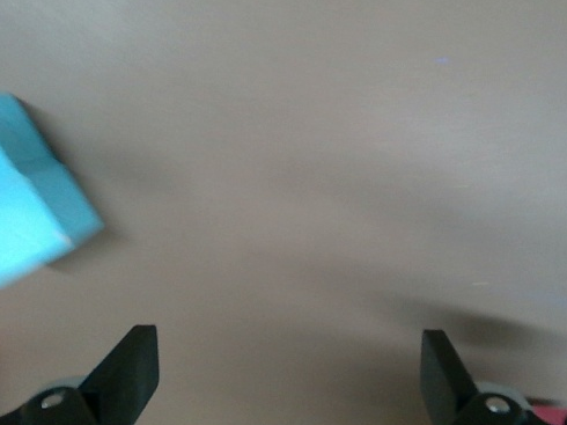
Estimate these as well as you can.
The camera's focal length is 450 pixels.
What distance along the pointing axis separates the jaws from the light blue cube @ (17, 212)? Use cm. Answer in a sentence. The light blue cube @ (17, 212) lies ahead of the gripper tips, along the gripper axis, by 13.9 cm.
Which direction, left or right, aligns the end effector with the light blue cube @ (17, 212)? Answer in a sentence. With the gripper as reference, the light blue cube @ (17, 212) sits to the left.
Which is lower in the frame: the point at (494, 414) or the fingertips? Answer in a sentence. The point at (494, 414) is lower in the frame.
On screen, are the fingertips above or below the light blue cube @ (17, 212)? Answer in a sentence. The fingertips appear below the light blue cube @ (17, 212) in the frame.
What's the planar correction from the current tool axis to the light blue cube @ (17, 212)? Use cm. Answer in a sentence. Aligning the claw with the light blue cube @ (17, 212) in the end effector's frame takes 19.3 cm to the left and 3.0 cm up.
